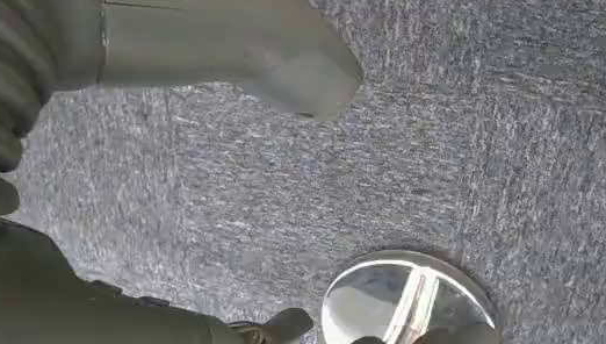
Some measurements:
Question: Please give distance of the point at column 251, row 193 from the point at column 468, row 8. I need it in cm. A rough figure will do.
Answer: 48cm

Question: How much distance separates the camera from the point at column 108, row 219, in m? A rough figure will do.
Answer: 1.13m

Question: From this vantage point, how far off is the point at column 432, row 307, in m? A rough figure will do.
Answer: 0.81m

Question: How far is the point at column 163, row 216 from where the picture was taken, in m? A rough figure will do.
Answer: 1.05m

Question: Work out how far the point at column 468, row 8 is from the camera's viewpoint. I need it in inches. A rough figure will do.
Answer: 26in

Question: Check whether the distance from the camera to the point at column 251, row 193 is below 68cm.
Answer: no

